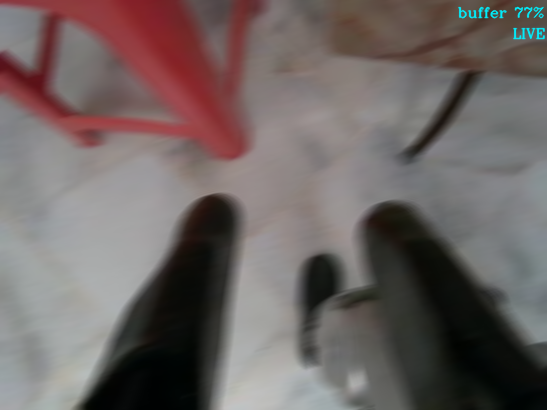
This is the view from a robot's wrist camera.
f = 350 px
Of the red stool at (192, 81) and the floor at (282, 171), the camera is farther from the floor.
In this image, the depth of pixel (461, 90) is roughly fifty centimetres.
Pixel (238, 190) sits sixty-six centimetres from the camera.
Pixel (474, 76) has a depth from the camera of forty-eight centimetres.
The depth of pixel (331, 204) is sixty-five centimetres.
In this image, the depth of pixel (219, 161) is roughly sixty-six centimetres.
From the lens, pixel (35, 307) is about sixty-six centimetres away.
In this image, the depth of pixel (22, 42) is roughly seventy centimetres.
